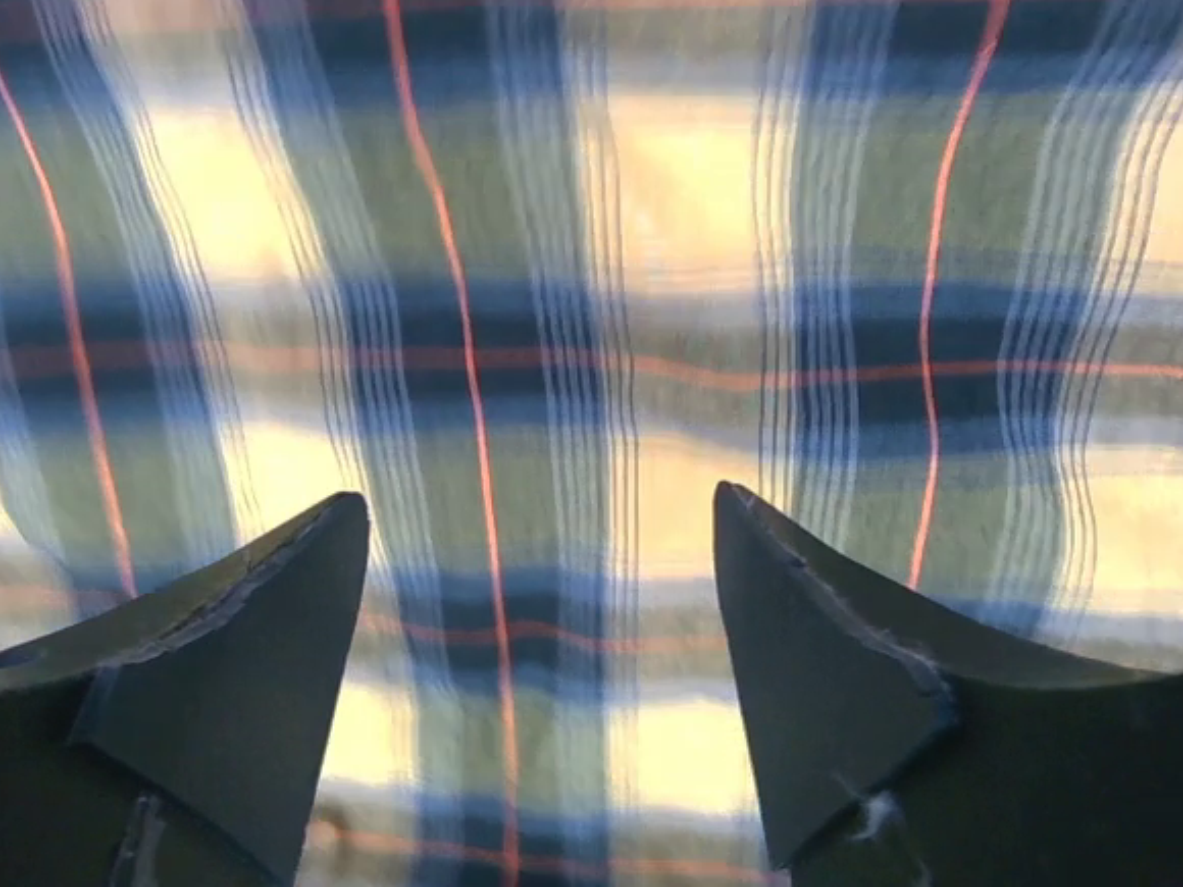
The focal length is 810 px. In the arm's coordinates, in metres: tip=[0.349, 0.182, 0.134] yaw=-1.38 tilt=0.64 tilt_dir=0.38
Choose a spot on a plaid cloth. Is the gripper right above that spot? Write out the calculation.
Plaid cloth: at (525, 225)
Where the gripper would land: (596, 386)
Gap right in the picture: about -0.020 m
Gap up in the picture: about 0.049 m
Picture right, in the arm's axes = (cos(yaw), sin(yaw)) = (cos(-1.38), sin(-1.38)) = (0.190, -0.982)
Picture up, in the arm's axes = (-sin(yaw), cos(yaw)) = (0.982, 0.190)
Move = gap right * picture right + gap up * picture up = -0.020 * (0.190, -0.982) + 0.049 * (0.982, 0.190) = (0.044, 0.029) m
Goal = tip + move = (0.349, 0.182) + (0.044, 0.029) = (0.393, 0.211) m
Length of the move = sqrt(0.044^2 + 0.029^2) = 0.053 m
Lined up (within 0.02 m)? 0.053 >= 0.02, so no
